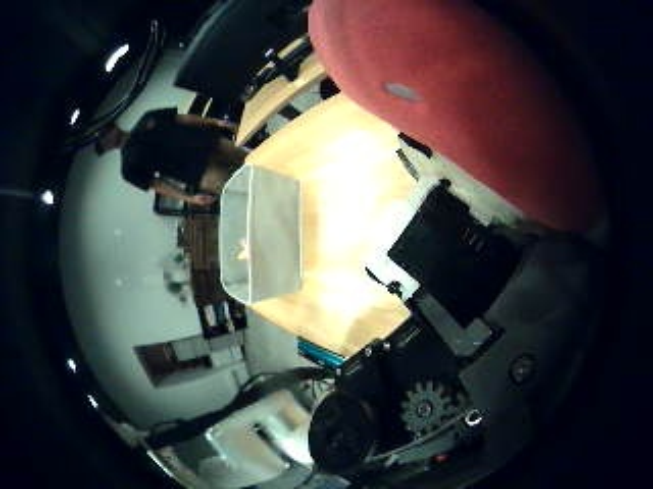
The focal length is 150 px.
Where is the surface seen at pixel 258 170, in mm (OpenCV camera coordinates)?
(-155, -162, 317)

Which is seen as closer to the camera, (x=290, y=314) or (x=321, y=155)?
(x=321, y=155)

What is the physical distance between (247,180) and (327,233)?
0.954 ft

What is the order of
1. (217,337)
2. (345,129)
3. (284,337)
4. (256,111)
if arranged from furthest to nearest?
(217,337)
(284,337)
(256,111)
(345,129)

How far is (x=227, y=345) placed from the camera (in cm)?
209.7

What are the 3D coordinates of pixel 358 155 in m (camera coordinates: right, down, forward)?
(0.075, -0.195, 0.323)

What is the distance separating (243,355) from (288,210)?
12.188 feet

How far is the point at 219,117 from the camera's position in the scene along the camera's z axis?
4.470 feet

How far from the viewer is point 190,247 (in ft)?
5.513

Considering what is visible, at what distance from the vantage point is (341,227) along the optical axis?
1.143ft

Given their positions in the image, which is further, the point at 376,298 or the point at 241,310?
the point at 241,310

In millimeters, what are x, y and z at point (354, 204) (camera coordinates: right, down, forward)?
(63, -78, 330)

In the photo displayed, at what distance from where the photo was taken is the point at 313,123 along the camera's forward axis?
1.346 ft

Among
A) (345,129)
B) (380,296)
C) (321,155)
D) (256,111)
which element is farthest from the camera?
(256,111)

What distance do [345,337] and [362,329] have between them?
55 millimetres

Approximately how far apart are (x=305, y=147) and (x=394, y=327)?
53.0 cm

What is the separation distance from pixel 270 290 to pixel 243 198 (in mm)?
352

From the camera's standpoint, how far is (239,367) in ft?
7.630

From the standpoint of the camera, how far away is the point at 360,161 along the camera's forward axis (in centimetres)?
32.0

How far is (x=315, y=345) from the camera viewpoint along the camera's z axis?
46.3cm

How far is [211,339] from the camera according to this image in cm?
188.1

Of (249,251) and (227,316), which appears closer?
(249,251)

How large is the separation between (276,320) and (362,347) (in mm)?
335
